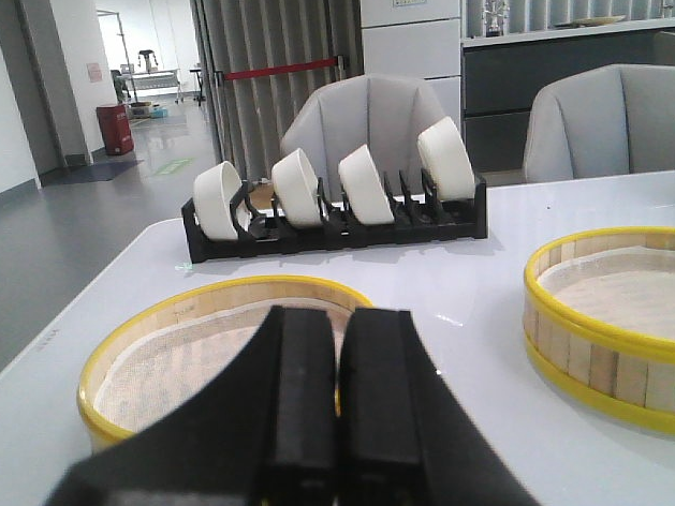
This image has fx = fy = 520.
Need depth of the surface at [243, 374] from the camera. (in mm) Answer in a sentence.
Looking through the camera, the surface at [243, 374] is about 87 millimetres away.
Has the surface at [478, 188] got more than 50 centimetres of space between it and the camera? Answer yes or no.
yes
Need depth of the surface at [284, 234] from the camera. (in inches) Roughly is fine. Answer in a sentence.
The camera is separated from the surface at [284, 234] by 29 inches.
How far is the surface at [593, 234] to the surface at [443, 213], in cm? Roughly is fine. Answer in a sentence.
The surface at [443, 213] lies at a distance from the surface at [593, 234] of about 24 centimetres.
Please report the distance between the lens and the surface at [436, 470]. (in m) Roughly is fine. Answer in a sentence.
Along the camera's viewing axis, the surface at [436, 470] is 0.07 metres out.
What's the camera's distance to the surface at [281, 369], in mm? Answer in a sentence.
From the lens, the surface at [281, 369] is about 92 millimetres away.
